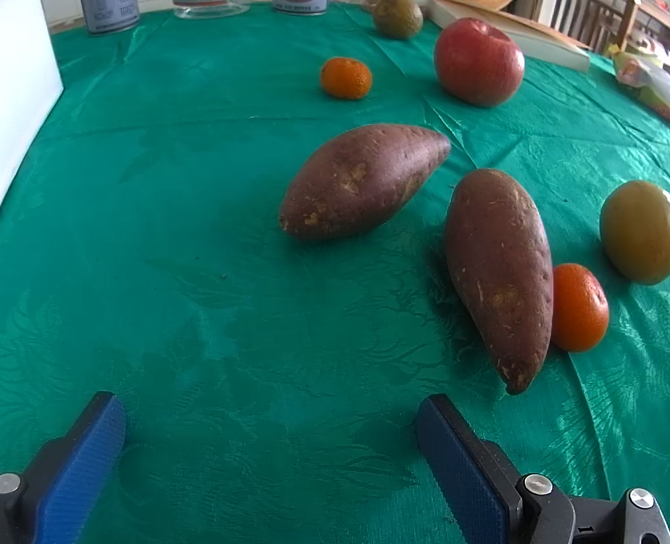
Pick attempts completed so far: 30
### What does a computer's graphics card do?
It processes and produces the images shown on the screen.

### Which is the far one, the dull green fruit at (397, 16) or the red apple at (478, 61)?
dull green fruit

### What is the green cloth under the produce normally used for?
It is normally used to cover and protect a table.

### The green tablecloth at (207, 315) vs point (63, 133), which is nearer the lens?
green tablecloth at (207, 315)

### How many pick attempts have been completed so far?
30 pick attempts

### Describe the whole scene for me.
A gripper with two dark, blue-padded fingers is held over a table covered with a shiny green cloth. Two sweet potatoes lie in the middle, with small orange citrus fruits, a red apple and round brownish-green fruits around them. Some cans and other household items sit along the far edge.

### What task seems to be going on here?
Probably picking up produce with a gripper

